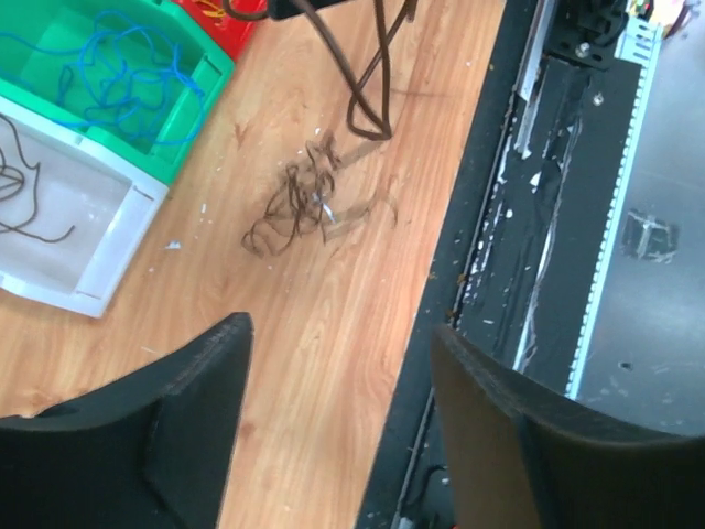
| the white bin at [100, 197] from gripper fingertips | 13.6 inches. |
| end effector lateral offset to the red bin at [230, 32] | 3.9 inches left. |
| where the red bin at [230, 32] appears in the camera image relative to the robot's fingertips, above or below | Above. |
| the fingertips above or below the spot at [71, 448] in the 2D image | Above. |
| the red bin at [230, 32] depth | 15.6 inches. |
